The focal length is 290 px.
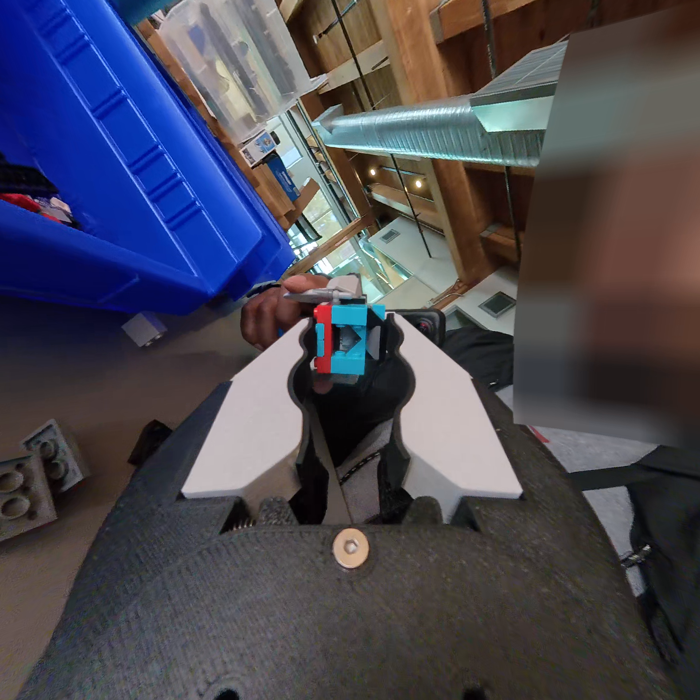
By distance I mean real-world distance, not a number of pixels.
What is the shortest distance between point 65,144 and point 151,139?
5.7 centimetres

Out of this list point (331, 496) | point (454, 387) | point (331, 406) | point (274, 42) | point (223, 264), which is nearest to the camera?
point (454, 387)

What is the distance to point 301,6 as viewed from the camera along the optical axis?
16.351 feet

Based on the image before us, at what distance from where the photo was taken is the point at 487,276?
4584 millimetres

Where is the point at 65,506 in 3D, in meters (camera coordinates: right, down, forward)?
(-0.100, 0.055, 0.103)

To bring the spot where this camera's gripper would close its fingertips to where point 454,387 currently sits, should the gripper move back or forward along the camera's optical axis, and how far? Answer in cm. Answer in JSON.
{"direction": "back", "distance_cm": 6.2}

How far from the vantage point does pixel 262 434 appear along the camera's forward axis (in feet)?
0.248

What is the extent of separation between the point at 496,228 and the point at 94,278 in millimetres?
4811

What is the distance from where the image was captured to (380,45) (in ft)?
11.859

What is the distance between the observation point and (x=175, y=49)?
1.089 meters

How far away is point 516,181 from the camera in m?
3.306

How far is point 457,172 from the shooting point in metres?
3.617

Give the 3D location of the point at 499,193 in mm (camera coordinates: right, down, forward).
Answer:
(1915, -2008, 3767)

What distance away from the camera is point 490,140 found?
2156 mm

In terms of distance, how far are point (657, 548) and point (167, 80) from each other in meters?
0.700

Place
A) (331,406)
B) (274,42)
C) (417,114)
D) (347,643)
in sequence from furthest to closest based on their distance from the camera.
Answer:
(417,114)
(274,42)
(331,406)
(347,643)

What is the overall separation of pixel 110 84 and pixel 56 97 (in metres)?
0.037

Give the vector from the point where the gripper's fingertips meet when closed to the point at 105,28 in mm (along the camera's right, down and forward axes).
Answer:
(-168, -205, 50)

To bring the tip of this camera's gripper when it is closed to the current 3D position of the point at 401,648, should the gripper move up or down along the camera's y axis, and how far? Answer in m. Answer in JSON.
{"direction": "down", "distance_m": 0.057}

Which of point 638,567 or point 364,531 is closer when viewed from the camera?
point 364,531

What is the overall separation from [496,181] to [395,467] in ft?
14.910

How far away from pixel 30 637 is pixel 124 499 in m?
0.063

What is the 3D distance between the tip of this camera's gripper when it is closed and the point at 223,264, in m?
0.103

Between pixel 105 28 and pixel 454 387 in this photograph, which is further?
pixel 105 28

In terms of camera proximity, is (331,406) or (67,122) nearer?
(67,122)

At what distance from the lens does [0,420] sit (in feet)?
0.334

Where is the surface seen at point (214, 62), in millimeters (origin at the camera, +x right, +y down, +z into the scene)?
(-540, -1144, 1170)
